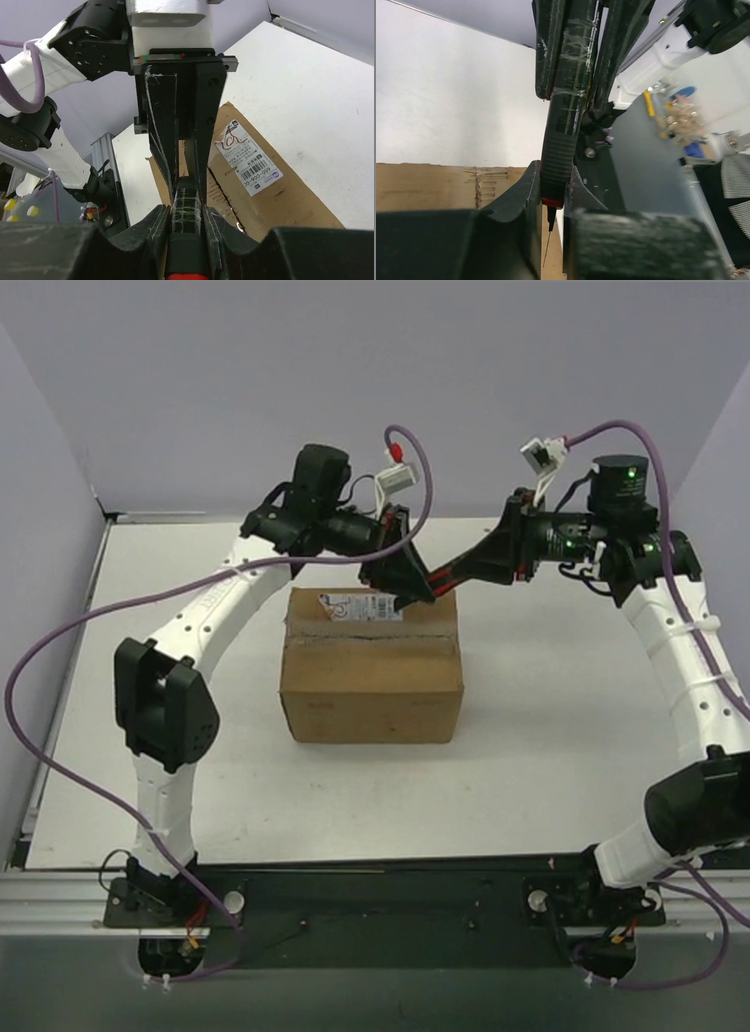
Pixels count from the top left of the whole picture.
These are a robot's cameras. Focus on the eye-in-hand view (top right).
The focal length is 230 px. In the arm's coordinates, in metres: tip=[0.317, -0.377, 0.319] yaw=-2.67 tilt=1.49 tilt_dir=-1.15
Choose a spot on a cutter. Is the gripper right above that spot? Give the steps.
Cutter: pixel (560, 128)
Going straight down, the gripper lands at: (457, 241)
Gap right in the image ≈ -0.021 m (as if seen from straight overhead; perspective puts the point's pixel right of the landing spot)
Gap up in the image ≈ -0.002 m
Image right, in the arm's axes = (cos(yaw), sin(yaw)) = (cos(-2.67), sin(-2.67)) = (-0.891, -0.454)
Image up, in the arm's axes = (-sin(yaw), cos(yaw)) = (0.454, -0.891)
Move = gap right · image right + gap up · image up = -0.021 · (-0.891, -0.454) + (-0.002) · (0.454, -0.891) = (0.018, 0.011) m
New position = tip + move = (0.317, -0.377) + (0.018, 0.011) = (0.335, -0.366) m
Distance to move = √(0.018² + 0.011²) = 0.021 m
Lined up (within 0.02 m)? 0.021 ≥ 0.02, so no
